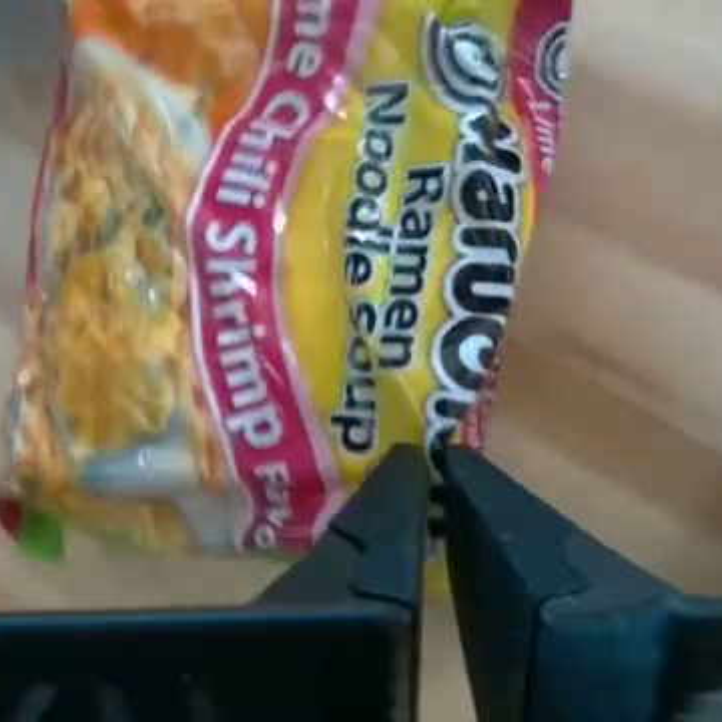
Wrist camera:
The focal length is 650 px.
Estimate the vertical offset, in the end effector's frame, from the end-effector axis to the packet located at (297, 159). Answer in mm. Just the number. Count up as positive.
49

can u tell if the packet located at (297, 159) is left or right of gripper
left

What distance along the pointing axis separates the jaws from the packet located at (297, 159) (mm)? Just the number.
27

